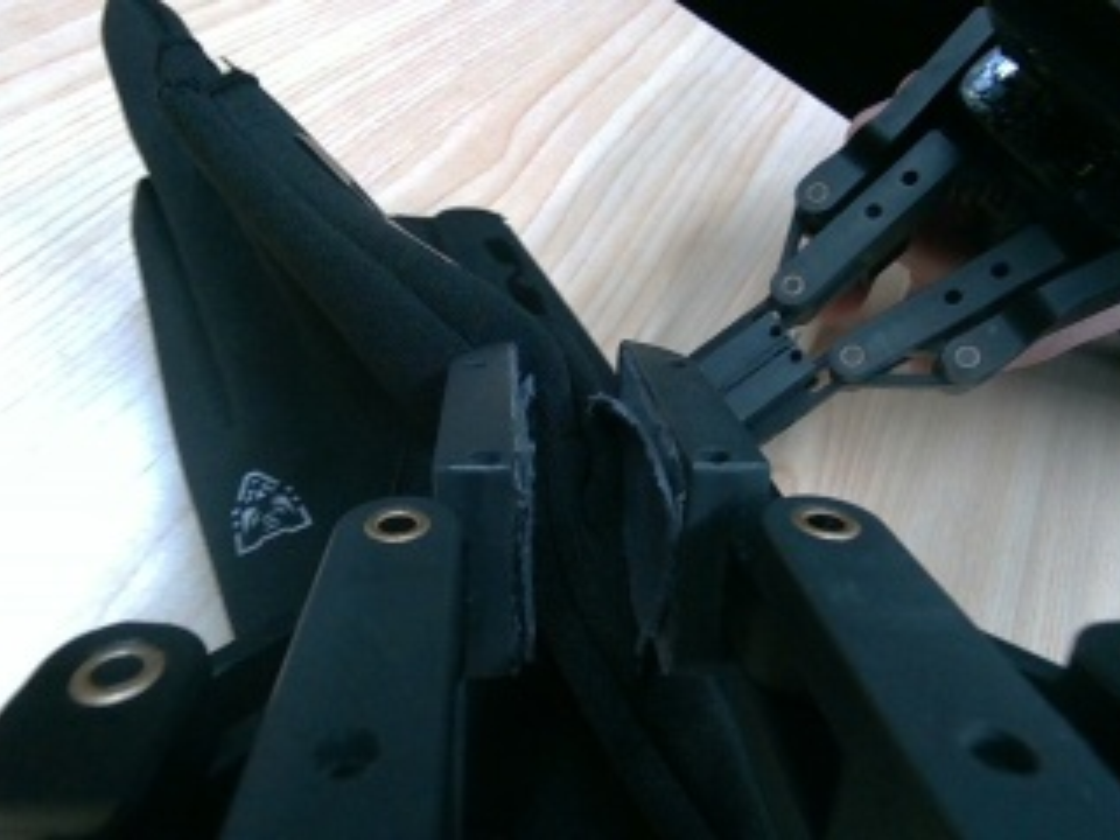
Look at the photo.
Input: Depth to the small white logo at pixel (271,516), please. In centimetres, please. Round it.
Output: 16
